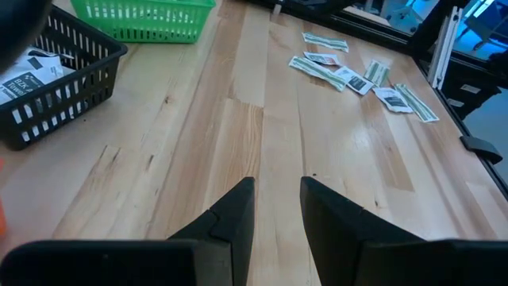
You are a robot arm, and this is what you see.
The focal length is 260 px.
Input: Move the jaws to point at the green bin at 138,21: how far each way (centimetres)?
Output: 14.3 centimetres to the left; 8.9 centimetres up
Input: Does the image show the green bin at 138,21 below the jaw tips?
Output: No
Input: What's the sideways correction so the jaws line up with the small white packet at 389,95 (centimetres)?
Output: 20.0 centimetres to the right
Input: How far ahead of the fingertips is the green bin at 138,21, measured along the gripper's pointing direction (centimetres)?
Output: 22.0 centimetres
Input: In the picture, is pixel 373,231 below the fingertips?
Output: Yes
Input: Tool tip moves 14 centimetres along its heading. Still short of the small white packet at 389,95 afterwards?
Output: Yes
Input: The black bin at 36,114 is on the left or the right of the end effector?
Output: Left
